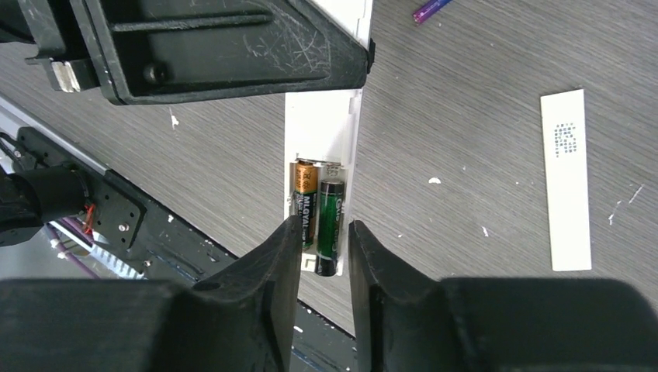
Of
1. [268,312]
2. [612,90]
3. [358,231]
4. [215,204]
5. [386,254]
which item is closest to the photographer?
[268,312]

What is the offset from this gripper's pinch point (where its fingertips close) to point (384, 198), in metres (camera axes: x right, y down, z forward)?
(0.054, -0.006, 0.171)

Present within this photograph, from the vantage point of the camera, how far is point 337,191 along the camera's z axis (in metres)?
0.141

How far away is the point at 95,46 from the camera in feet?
0.338

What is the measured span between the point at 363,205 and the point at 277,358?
0.820 feet

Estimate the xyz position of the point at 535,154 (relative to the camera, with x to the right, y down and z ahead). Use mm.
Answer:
(170, -27, 276)

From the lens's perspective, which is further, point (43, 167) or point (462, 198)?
point (43, 167)

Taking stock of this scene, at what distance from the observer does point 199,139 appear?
0.362 metres

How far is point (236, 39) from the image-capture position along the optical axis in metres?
0.112

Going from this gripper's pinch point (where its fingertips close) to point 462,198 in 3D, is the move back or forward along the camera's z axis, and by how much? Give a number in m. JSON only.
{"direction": "forward", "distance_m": 0.151}

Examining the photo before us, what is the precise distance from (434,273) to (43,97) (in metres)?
0.501

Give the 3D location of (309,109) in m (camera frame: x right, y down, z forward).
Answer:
(-0.008, -0.029, 0.128)

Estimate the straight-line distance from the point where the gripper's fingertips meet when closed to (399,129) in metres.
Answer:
0.179

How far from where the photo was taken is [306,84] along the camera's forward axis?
115mm

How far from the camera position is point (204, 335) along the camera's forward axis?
4.5 cm

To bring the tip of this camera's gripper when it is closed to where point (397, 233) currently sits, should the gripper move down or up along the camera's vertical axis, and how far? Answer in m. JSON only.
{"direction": "down", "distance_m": 0.028}

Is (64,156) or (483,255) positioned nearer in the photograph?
(483,255)

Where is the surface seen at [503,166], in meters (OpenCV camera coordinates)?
(0.147, -0.018, 0.285)

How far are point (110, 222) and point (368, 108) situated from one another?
0.346m

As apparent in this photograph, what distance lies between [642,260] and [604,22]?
7.51 inches

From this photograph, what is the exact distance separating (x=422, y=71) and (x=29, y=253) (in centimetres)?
58.5

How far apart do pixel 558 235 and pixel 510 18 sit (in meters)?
0.183

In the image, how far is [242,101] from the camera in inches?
13.30

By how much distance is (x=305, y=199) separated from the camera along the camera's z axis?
0.473 ft

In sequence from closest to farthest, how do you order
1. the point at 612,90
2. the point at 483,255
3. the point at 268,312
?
the point at 268,312, the point at 612,90, the point at 483,255

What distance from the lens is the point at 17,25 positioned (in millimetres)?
125

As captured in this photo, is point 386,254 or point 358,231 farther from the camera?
point 358,231
